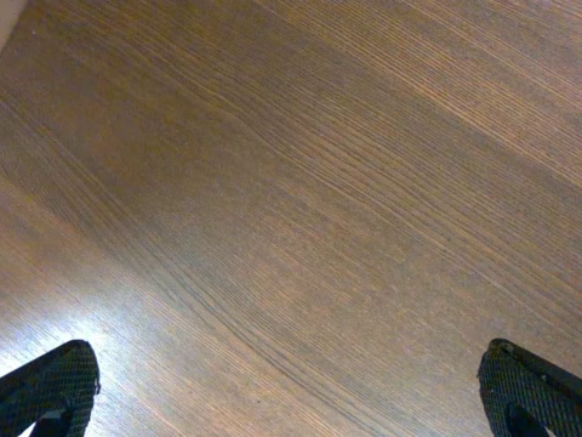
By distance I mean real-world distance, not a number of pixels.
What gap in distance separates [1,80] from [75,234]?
0.188 metres

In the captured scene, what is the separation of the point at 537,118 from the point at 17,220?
19.83 inches

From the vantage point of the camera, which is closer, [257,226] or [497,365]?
[497,365]

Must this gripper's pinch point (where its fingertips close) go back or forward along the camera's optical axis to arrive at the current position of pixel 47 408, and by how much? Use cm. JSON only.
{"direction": "back", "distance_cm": 1.8}

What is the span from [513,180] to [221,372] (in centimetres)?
30.6

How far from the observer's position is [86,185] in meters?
0.396

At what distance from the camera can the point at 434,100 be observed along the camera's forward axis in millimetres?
333

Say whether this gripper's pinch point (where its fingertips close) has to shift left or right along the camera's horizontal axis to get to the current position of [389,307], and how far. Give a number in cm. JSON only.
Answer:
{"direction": "right", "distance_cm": 8.5}

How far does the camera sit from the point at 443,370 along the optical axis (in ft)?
1.074

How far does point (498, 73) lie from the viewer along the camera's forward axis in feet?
1.060

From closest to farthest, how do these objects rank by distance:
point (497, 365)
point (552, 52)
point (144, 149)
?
point (497, 365), point (552, 52), point (144, 149)

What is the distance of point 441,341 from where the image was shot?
12.92 inches

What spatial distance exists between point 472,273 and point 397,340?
8.4cm

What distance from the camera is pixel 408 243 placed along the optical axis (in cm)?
33.5

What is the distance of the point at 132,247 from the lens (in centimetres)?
38.5

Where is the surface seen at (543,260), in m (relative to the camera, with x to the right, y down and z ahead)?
(0.204, 0.034, 0.314)

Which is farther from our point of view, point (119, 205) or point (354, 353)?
point (119, 205)

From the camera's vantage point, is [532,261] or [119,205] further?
[119,205]

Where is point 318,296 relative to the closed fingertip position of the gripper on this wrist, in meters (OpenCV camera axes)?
(0.024, 0.035, 0.254)

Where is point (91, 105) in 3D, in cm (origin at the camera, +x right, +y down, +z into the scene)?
(-20.1, -11.4, 39.7)

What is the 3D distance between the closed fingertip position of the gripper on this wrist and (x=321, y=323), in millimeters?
261

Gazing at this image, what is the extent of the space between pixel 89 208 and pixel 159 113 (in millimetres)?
119

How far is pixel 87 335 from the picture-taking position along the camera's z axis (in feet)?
1.289

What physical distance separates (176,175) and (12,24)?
251mm

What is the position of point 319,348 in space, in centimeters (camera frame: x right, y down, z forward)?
(2.5, 11.6, 34.8)

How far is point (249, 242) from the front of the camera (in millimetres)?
362

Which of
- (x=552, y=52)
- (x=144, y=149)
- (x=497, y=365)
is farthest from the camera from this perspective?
(x=144, y=149)
